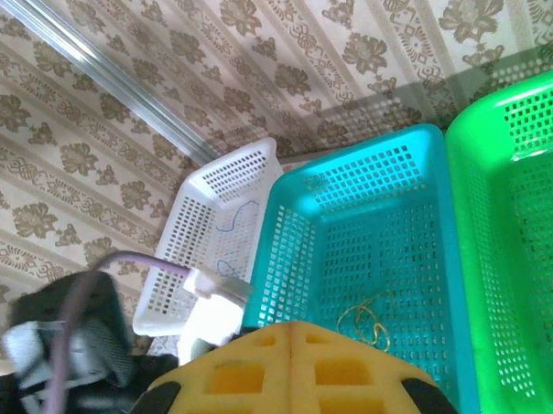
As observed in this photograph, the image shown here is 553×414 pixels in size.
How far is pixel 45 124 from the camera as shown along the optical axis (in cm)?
67.3

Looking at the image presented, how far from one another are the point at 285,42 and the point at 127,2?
0.272 m

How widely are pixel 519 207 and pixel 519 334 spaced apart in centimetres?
15.1

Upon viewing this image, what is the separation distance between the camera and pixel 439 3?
0.412 meters

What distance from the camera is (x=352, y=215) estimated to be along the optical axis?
566 millimetres

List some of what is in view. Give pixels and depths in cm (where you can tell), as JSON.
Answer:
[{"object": "teal basket", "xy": [429, 205], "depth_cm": 49.0}, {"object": "bluish cable", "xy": [233, 221]}, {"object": "white basket", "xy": [205, 215], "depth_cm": 78.5}, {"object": "brown-yellow cable", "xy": [367, 315]}]

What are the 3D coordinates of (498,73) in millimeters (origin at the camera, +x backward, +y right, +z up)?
(-459, 294, 177)

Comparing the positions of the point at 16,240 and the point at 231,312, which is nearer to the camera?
the point at 231,312

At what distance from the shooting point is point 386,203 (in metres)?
0.532

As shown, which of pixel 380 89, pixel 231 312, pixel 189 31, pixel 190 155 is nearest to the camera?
pixel 231 312

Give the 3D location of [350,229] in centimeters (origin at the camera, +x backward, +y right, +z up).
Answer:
(-55.6, 11.5, -3.6)

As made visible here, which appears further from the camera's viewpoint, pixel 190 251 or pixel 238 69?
pixel 190 251

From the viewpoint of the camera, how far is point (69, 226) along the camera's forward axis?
698 millimetres

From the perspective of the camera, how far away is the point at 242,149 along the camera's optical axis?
695mm

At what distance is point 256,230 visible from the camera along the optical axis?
1.753 feet

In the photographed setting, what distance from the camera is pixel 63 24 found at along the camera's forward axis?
26.35 inches

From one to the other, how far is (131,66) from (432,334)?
28.25 inches

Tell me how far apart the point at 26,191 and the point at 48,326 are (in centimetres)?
53.6
